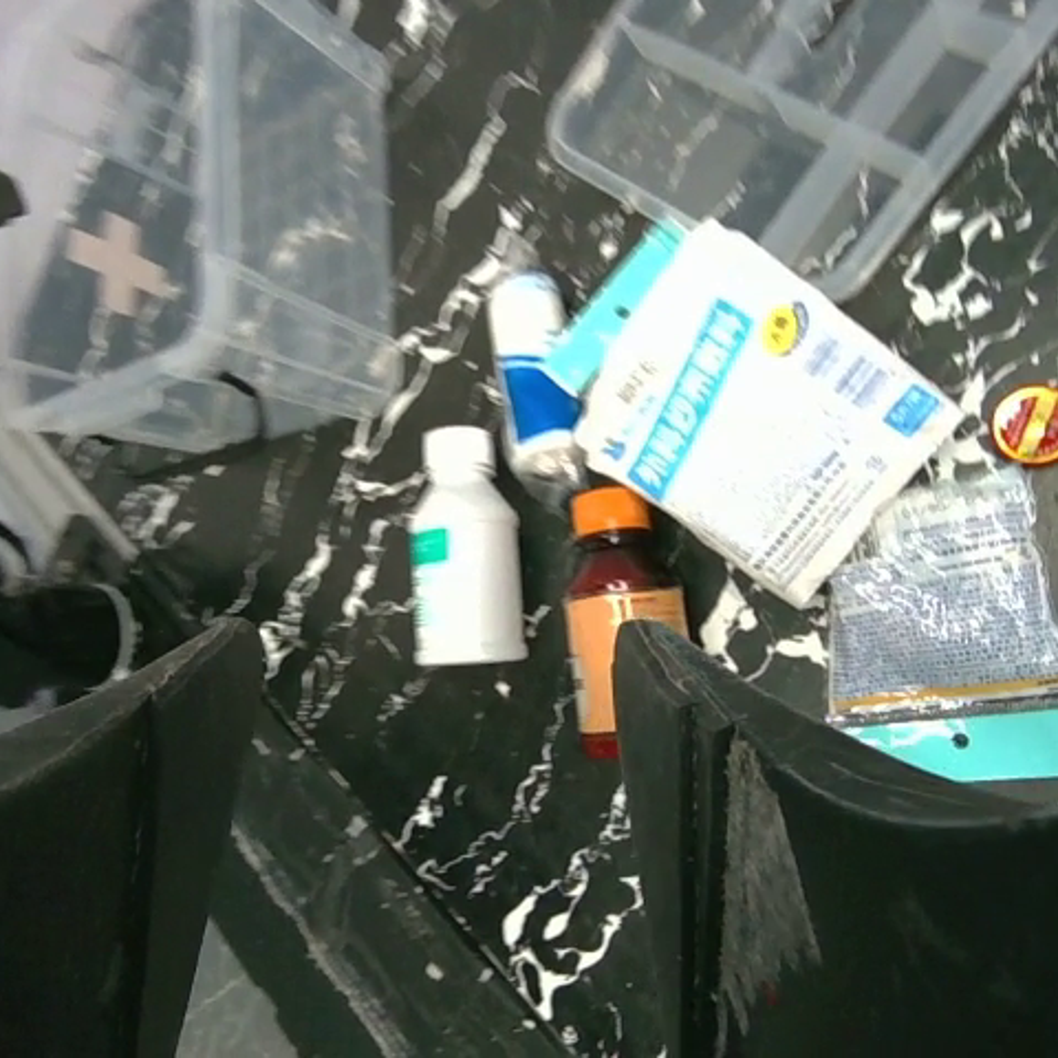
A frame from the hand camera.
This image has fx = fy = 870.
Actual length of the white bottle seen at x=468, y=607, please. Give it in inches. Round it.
4

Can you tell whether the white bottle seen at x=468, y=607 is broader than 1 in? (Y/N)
Y

